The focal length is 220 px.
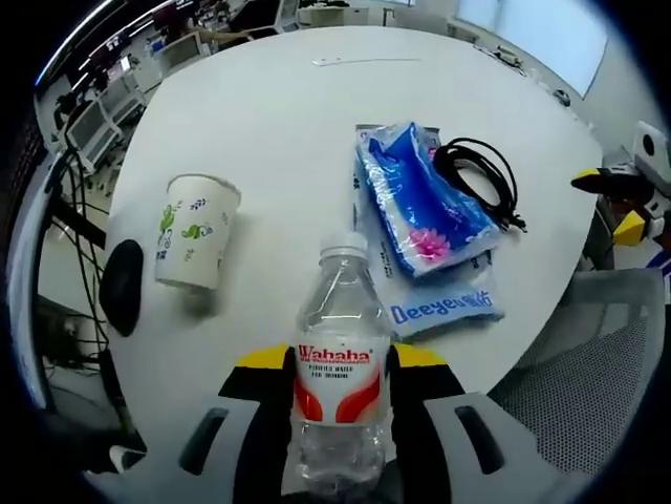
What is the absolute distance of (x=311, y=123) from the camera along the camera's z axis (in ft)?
0.813

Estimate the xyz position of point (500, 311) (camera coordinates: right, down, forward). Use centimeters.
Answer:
(12.5, 4.8, 13.7)

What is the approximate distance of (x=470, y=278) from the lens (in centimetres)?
16.0

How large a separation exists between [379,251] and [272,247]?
0.285ft

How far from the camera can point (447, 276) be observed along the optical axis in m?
0.161

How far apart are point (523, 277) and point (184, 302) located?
32.7cm

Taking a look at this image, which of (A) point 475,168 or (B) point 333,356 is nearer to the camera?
(B) point 333,356

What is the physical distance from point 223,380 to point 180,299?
3.16 inches

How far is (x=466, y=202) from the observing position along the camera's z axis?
0.141 m

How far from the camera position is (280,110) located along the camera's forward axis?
263 mm

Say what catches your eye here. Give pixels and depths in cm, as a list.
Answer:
- worktop (261,116): 25.9 cm

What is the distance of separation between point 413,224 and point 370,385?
11.8cm

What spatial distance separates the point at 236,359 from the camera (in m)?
0.140

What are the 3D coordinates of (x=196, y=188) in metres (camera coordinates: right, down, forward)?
(-0.105, -0.044, 0.130)

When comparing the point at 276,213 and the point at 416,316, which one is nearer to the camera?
the point at 416,316

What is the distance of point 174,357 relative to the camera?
0.134 meters

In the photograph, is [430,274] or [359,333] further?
[430,274]

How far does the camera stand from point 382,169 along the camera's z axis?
178mm
